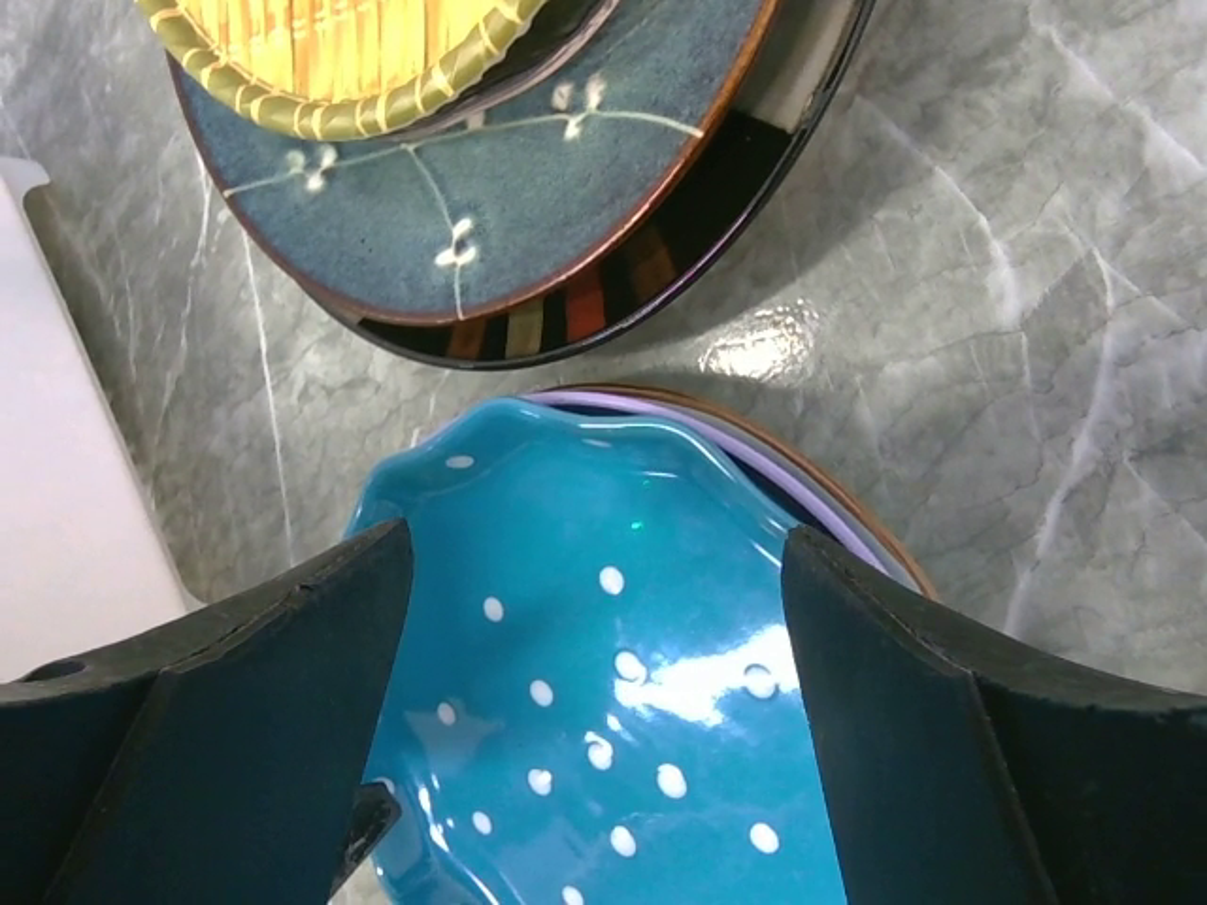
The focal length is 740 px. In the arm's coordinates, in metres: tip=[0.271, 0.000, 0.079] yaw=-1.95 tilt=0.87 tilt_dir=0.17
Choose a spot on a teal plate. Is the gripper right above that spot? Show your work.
Teal plate: at (593, 740)
Spot straight below the gripper: (672, 506)
Offset right in the picture ≈ -0.026 m
Offset up in the picture ≈ -0.072 m
Picture right, in the arm's axes = (cos(yaw), sin(yaw)) = (cos(-1.95), sin(-1.95)) = (-0.370, -0.929)
Picture up, in the arm's axes = (-sin(yaw), cos(yaw)) = (0.929, -0.370)
Move = offset right × picture right + offset up × picture up = -0.026 × (-0.370, -0.929) + (-0.072) × (0.929, -0.370) = (-0.057, 0.051) m
Target = tip + move = (0.271, 0.000) + (-0.057, 0.051) = (0.214, 0.051) m
Distance to move = √((-0.057)² + 0.051²) = 0.076 m
Lined up (within 0.02 m)? 0.076 ≥ 0.02, so no
